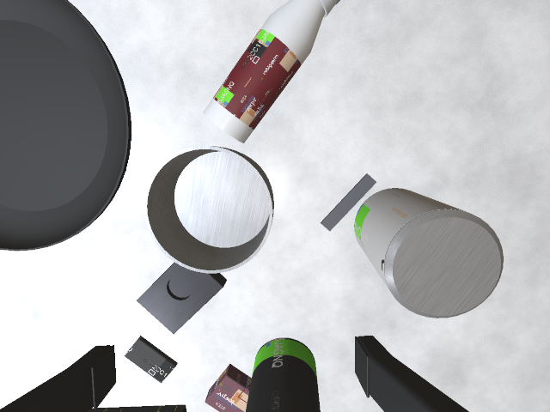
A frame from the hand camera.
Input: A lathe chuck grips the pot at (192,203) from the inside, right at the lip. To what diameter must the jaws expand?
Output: About 102 millimeters
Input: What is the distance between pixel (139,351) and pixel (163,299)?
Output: About 79 millimeters
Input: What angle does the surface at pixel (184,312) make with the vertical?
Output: About 90°
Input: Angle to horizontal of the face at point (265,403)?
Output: About 90°
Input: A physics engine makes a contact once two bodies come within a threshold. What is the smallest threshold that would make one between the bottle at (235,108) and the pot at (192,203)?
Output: About 9 millimeters
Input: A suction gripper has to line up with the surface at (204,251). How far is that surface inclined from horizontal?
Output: About 86°
